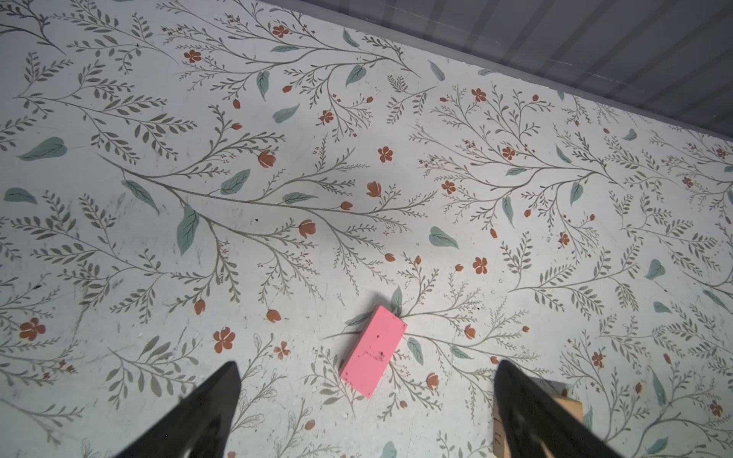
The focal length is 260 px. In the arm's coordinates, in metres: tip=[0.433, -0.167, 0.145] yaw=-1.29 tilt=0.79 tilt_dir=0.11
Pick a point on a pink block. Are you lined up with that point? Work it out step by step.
Pink block: pixel (362, 371)
Going straight down, the gripper lands at: (338, 344)
Gap right in the picture ≈ 0.018 m
Gap up in the picture ≈ -0.017 m
Picture right, in the arm's axes = (cos(yaw), sin(yaw)) = (cos(-1.29), sin(-1.29)) = (0.277, -0.961)
Picture up, in the arm's axes = (-sin(yaw), cos(yaw)) = (0.961, 0.277)
Move = gap right × picture right + gap up × picture up = 0.018 × (0.277, -0.961) + (-0.017) × (0.961, 0.277) = (-0.011, -0.022) m
Goal = tip + move = (0.433, -0.167) + (-0.011, -0.022) = (0.422, -0.189) m
Length of the move = √((-0.011)² + (-0.022)²) = 0.025 m
Lined up (within 0.02 m)? 0.025 ≥ 0.02, so no
